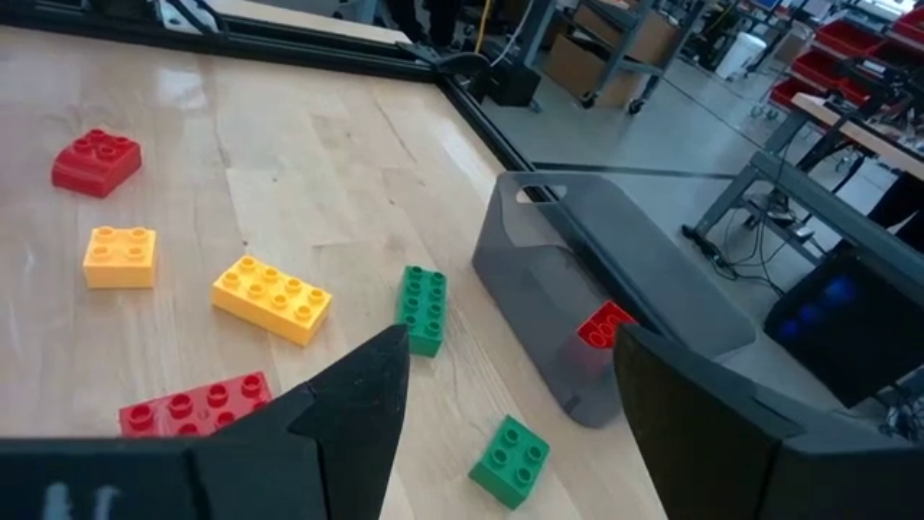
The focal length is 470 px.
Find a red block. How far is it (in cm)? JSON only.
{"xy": [204, 409], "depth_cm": 22.5}
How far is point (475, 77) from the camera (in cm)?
66.3
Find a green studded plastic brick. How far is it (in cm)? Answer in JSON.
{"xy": [506, 471], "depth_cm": 25.6}
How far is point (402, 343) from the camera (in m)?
0.10
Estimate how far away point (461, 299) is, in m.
0.37
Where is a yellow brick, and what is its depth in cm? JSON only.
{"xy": [257, 293], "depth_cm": 27.9}
